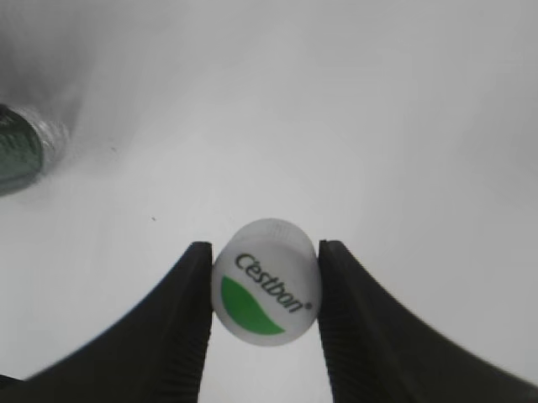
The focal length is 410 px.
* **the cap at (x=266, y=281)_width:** 2.9 cm.
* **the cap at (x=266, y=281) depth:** 10.7 cm.
